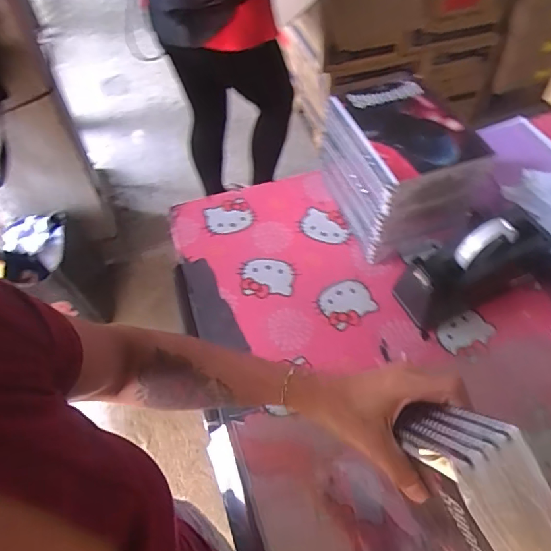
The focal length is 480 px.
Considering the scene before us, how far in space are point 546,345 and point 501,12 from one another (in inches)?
82.19

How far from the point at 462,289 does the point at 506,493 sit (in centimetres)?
37.7

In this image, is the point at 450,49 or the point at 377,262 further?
the point at 450,49

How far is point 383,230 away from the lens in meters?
0.695

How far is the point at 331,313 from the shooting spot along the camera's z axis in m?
0.699

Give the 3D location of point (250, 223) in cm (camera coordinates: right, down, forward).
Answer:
(-4.2, -8.8, 80.9)

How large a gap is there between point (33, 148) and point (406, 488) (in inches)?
58.77

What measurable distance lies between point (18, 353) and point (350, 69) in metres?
1.978

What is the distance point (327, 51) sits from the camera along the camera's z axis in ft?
6.319

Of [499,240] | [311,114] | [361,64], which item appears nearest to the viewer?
[499,240]

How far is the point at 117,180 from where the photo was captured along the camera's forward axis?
2.214 meters

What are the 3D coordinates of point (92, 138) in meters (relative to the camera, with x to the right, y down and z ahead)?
(-0.915, -0.684, 2.385)

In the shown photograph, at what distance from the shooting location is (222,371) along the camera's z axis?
1.516ft

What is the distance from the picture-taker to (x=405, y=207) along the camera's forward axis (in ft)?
2.183

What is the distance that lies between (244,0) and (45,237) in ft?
3.195

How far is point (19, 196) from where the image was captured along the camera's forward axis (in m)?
1.562

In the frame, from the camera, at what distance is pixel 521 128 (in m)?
0.926

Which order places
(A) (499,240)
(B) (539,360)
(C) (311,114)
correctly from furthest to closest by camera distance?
(C) (311,114) → (B) (539,360) → (A) (499,240)

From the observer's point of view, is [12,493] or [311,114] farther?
[311,114]

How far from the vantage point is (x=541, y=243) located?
646mm

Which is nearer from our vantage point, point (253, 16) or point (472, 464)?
point (472, 464)

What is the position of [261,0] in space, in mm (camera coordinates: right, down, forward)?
(-35, -684, 1185)

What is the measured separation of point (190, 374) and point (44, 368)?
0.195 meters
